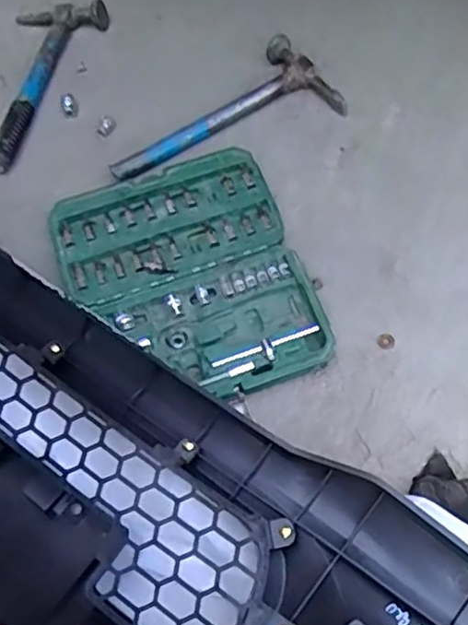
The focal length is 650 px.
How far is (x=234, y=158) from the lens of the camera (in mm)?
755

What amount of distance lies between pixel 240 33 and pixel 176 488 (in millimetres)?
645

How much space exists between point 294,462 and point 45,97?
51.6 centimetres

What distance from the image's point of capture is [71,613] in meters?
0.56

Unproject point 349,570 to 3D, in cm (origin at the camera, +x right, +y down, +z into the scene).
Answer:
(9.2, 20.7, 49.6)

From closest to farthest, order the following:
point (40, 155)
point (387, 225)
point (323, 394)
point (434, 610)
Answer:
point (434, 610), point (323, 394), point (387, 225), point (40, 155)

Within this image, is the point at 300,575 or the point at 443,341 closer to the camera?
the point at 300,575

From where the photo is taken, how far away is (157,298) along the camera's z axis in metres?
0.68

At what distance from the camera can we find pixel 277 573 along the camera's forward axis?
50.3 cm

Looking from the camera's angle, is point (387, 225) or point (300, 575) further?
point (387, 225)

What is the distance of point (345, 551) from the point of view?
1.654 feet

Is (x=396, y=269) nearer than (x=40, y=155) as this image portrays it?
Yes

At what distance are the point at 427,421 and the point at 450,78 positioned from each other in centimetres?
49.0

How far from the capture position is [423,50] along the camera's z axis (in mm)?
895

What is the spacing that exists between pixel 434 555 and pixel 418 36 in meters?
0.71

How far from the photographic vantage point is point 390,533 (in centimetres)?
51.0

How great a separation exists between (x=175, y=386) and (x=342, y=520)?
0.19 meters

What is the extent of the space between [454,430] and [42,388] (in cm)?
37.4

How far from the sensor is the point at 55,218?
724 millimetres

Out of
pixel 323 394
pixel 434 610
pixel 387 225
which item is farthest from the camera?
pixel 387 225

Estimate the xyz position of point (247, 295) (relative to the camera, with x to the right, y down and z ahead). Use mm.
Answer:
(16, -14, 672)

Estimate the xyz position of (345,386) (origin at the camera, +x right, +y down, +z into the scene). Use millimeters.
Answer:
(111, 74, 633)

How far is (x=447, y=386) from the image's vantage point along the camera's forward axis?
613mm
